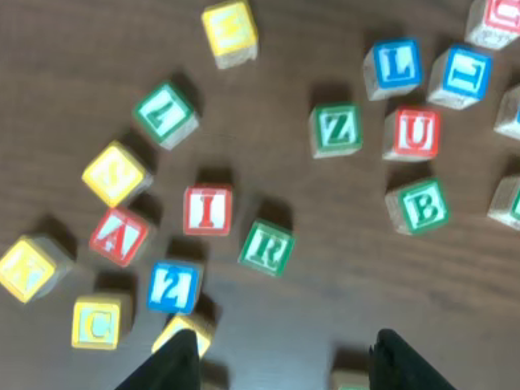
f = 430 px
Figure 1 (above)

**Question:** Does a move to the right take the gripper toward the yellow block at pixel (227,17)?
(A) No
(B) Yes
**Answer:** A

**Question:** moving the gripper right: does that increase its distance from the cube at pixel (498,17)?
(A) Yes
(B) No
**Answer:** B

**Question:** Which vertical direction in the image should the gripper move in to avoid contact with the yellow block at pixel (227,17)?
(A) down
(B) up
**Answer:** A

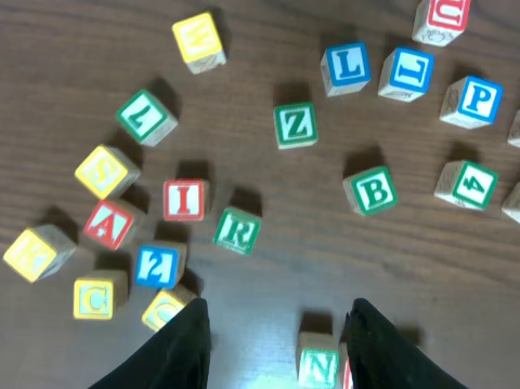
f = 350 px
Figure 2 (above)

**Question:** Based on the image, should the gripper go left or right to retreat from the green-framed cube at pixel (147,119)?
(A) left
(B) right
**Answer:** B

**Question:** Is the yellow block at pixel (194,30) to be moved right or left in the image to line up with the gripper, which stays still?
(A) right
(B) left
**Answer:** A

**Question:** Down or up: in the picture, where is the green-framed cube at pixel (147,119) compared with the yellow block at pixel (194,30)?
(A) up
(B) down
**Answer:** B

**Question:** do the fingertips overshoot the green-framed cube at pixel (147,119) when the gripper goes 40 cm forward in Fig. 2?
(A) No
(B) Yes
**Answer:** B

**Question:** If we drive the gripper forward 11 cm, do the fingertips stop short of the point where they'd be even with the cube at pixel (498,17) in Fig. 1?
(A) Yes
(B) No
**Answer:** A

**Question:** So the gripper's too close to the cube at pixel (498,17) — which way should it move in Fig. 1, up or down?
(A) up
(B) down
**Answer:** B

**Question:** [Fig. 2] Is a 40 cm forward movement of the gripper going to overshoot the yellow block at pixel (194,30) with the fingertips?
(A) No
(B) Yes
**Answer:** B

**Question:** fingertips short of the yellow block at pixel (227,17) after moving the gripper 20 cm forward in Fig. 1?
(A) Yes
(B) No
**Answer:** A

